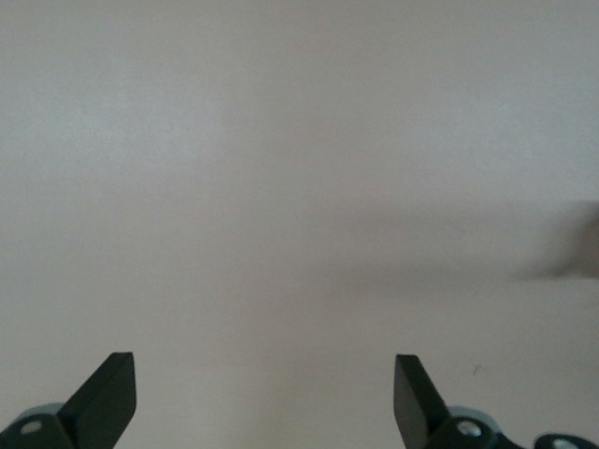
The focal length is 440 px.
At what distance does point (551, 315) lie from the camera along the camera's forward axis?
2.258 ft

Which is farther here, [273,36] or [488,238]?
[488,238]

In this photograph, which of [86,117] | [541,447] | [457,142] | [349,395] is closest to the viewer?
[541,447]

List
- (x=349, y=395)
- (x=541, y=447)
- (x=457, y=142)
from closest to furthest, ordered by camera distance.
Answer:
(x=541, y=447)
(x=457, y=142)
(x=349, y=395)

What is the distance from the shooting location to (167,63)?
59.9cm

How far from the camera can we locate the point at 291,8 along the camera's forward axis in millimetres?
599

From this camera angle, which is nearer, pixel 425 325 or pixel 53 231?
pixel 53 231

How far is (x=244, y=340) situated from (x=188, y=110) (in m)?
0.345

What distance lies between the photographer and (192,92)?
60.6 cm

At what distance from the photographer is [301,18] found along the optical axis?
1.976 ft

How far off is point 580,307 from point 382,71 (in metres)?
0.476

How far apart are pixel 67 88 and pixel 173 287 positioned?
31.4 cm

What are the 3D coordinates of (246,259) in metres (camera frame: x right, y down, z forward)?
(-0.078, 0.051, 0.645)

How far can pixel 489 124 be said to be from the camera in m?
0.641

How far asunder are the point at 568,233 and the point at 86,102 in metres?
0.731

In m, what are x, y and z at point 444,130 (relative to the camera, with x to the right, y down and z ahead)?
(0.211, -0.137, 0.638)

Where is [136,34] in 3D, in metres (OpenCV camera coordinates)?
(-0.223, -0.260, 0.590)

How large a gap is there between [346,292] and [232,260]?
0.175m

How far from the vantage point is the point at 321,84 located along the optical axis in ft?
2.024

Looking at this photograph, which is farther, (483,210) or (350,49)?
(483,210)

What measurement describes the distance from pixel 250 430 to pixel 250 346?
137 millimetres

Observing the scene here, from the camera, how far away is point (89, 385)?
127 millimetres

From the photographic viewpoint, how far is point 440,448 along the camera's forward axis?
103 mm
